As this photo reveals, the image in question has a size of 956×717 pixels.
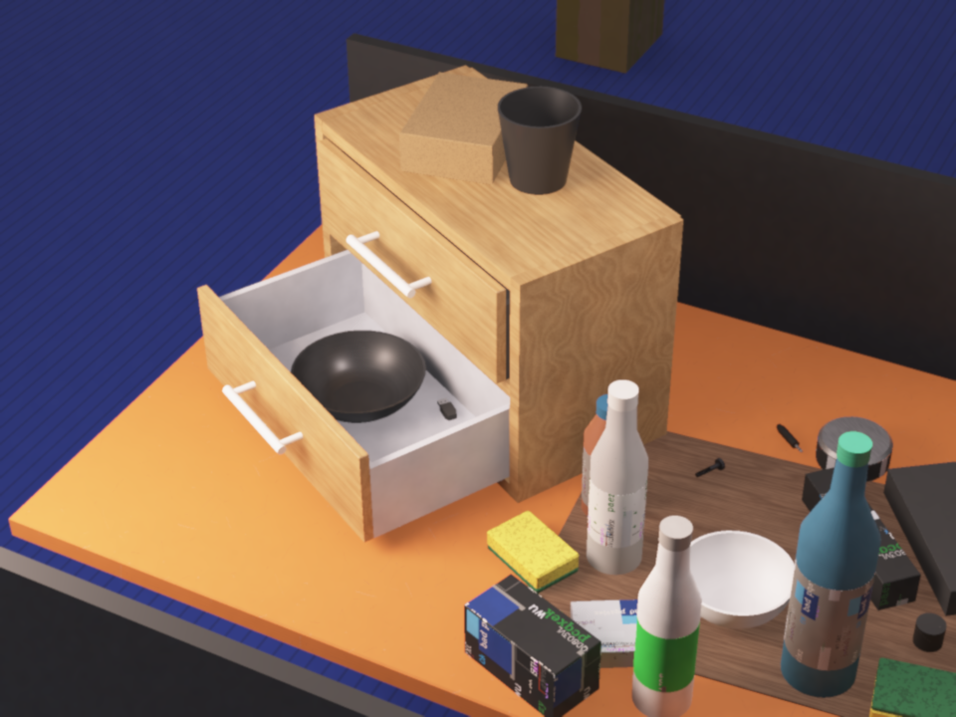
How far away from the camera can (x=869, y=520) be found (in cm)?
162.8

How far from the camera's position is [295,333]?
217.7 centimetres

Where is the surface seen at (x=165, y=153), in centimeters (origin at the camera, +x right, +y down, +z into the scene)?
(-78.7, -51.6, 440.7)

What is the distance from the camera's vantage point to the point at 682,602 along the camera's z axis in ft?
5.355

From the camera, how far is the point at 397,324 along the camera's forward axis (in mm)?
2153

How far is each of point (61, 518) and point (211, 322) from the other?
290mm

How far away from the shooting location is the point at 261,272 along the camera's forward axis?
399.0 centimetres

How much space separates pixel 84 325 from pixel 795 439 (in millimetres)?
2183

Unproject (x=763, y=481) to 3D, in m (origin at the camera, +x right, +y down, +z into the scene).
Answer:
(0.326, 0.140, 1.995)

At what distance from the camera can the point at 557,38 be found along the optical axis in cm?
475.8

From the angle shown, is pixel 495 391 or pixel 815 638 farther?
pixel 495 391

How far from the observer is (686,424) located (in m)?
2.079

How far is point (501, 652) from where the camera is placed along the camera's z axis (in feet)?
5.689

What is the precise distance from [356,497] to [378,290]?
37.9 cm

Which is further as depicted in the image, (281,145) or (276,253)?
(281,145)

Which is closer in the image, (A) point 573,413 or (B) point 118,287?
(A) point 573,413

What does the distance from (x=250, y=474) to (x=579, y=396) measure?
393mm
